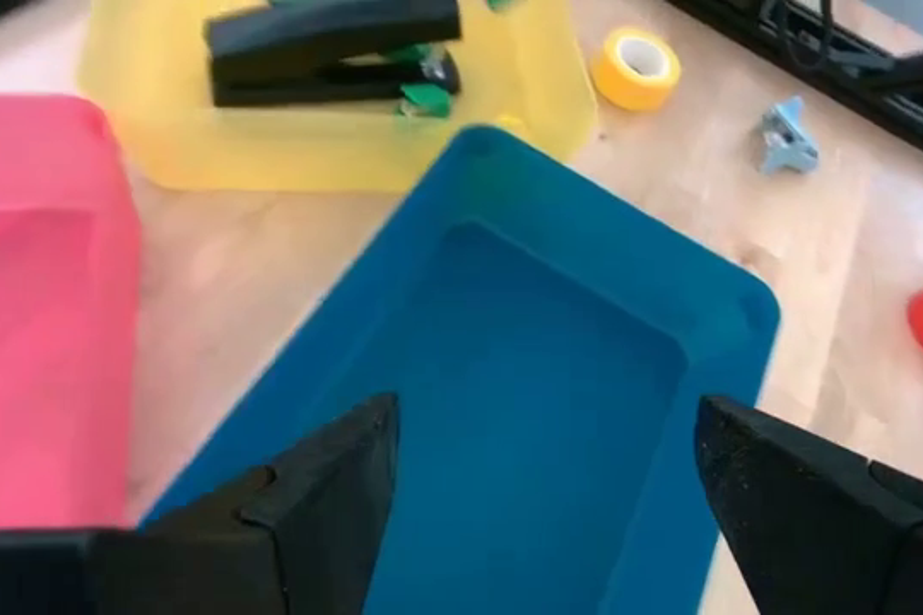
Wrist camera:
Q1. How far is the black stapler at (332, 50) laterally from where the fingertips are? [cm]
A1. left 10.2

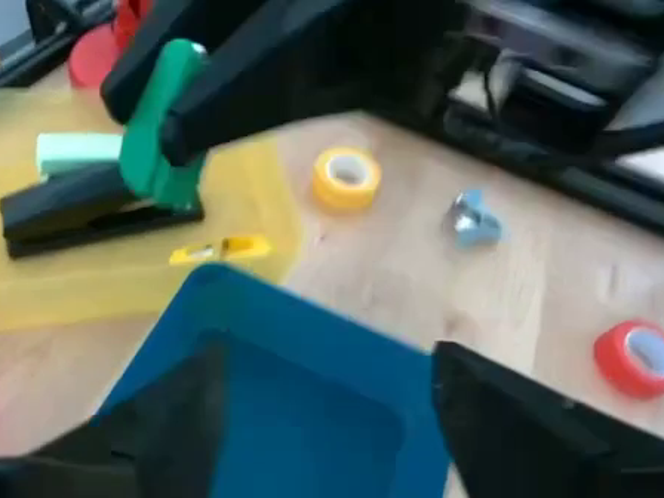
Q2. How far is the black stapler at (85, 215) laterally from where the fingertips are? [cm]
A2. left 15.8

